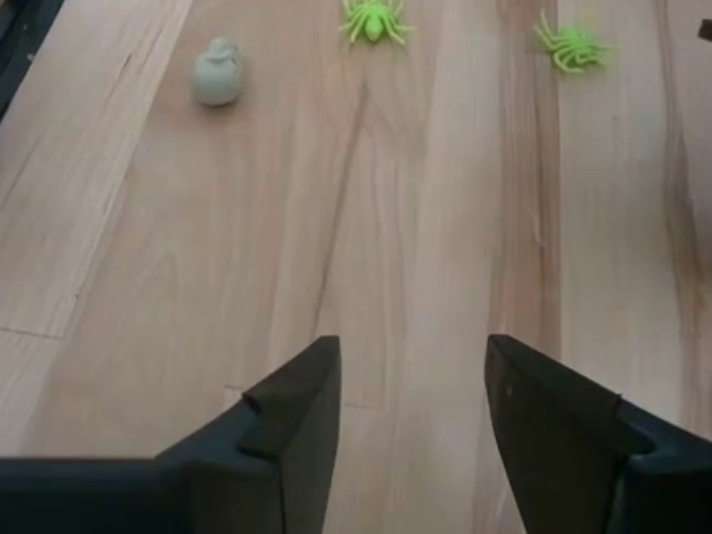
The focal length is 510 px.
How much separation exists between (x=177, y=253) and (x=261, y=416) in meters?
0.10

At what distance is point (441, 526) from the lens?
13.8cm

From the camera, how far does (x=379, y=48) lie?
0.631 ft

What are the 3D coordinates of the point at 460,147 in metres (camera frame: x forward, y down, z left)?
(0.180, -0.042, -0.036)

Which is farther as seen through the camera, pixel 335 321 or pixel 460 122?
pixel 460 122

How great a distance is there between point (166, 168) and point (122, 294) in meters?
0.04

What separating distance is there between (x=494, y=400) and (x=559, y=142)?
0.397ft

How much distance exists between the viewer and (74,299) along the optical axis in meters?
0.15

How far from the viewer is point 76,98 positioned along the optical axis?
0.17 m

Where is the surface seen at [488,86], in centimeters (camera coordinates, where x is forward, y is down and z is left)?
(19.1, -6.7, -4.9)

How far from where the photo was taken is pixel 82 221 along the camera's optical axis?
0.16 meters

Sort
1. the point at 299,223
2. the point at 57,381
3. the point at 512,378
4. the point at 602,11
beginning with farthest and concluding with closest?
the point at 602,11
the point at 299,223
the point at 57,381
the point at 512,378

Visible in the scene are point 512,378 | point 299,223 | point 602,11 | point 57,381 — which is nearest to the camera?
point 512,378

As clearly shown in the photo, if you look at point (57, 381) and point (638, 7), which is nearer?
point (57, 381)

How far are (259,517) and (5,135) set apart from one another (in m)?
0.17

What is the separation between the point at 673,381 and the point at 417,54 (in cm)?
14.2

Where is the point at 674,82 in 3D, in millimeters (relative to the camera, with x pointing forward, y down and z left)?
(199, -72, -124)

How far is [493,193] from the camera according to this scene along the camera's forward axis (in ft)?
0.57

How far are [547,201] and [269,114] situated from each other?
0.327 ft

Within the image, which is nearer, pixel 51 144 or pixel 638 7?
pixel 51 144

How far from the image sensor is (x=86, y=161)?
0.16 meters

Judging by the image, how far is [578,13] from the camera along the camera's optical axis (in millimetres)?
209

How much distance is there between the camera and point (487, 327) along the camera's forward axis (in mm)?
158
